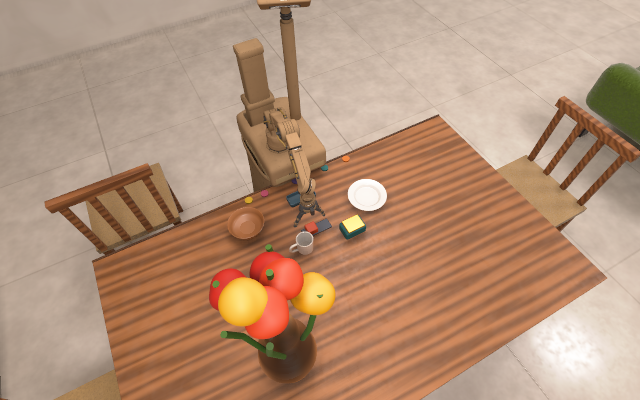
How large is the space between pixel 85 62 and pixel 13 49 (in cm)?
56.9

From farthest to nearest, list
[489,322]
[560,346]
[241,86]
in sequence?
[241,86] → [560,346] → [489,322]

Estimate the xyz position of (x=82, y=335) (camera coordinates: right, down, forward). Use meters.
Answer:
(-1.362, 0.777, 2.205)

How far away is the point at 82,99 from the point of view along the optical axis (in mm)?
3377

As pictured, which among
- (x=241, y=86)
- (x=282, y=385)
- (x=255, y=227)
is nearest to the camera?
(x=282, y=385)

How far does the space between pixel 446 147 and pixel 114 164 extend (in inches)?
95.43

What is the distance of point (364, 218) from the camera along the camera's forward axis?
171.7cm

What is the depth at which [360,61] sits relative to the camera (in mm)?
3606

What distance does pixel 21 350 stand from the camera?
2164mm

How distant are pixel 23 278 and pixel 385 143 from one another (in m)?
2.375

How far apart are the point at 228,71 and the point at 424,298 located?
113.38 inches

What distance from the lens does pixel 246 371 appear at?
136.3 centimetres

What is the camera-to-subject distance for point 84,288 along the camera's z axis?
2368mm

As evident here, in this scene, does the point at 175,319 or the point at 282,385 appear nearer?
the point at 282,385

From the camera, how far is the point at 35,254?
2.510 meters

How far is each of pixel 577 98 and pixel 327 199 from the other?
274.1 cm

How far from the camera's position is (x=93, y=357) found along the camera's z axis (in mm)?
2135

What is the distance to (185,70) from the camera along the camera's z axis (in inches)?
141.02

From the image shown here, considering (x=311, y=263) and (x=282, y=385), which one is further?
(x=311, y=263)

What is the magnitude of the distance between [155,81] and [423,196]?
2.827m

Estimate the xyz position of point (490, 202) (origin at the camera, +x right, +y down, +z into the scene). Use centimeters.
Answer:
(77.7, 1.1, 175.2)

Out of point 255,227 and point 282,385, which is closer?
point 282,385

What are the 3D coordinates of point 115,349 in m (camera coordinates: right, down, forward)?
(-0.753, 0.550, 1.415)
